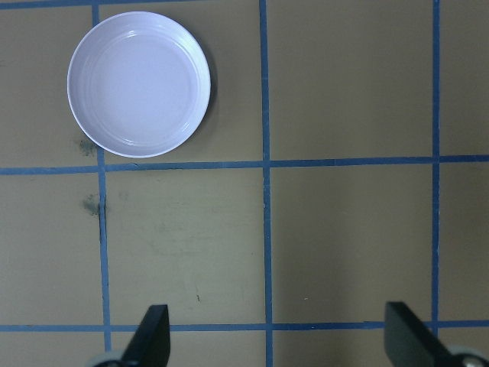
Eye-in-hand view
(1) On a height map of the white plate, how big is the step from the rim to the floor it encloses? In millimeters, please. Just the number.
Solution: 22
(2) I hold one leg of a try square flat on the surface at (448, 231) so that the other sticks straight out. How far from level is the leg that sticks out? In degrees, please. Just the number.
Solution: 90
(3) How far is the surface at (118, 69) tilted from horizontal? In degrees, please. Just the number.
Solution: 3
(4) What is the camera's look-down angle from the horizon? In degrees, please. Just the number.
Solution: 87
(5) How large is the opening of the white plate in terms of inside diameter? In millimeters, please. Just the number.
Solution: 188
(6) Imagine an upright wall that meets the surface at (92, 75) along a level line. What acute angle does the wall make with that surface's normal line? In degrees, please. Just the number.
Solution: 24
